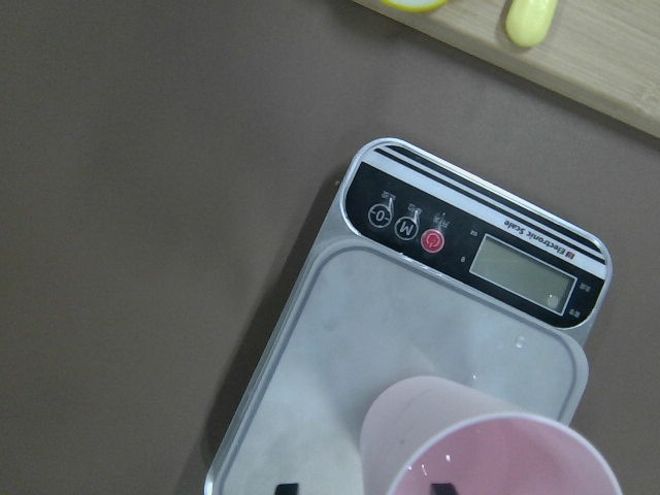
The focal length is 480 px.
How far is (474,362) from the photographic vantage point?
0.22 metres

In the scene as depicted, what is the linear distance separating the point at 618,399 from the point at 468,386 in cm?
11.1

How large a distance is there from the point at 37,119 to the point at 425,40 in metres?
0.20

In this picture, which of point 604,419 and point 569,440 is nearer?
point 569,440

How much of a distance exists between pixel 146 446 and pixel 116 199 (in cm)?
12.7

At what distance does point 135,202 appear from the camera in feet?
0.80

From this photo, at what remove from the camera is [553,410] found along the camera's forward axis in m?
0.23

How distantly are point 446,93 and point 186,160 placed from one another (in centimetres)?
14.3

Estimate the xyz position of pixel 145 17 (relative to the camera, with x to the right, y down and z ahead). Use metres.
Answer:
(-0.094, -0.119, 0.244)

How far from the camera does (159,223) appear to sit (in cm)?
24.5

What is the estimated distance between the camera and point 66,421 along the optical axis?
0.24 meters

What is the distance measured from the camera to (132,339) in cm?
24.4

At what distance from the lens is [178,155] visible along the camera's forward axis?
9.68 inches

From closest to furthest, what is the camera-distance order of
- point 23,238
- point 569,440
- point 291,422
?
1. point 569,440
2. point 291,422
3. point 23,238

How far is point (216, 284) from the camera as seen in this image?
248 millimetres

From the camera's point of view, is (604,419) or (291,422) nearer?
(291,422)

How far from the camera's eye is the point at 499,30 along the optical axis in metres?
0.24

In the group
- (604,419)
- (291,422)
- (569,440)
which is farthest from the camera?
(604,419)

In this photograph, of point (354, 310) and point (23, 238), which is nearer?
point (354, 310)

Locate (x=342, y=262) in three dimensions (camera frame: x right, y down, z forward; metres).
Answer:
(0.006, 0.006, 0.218)

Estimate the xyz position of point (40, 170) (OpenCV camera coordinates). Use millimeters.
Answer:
(-145, -40, 239)

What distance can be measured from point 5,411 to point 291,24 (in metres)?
0.24

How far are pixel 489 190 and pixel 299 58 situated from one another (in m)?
0.12
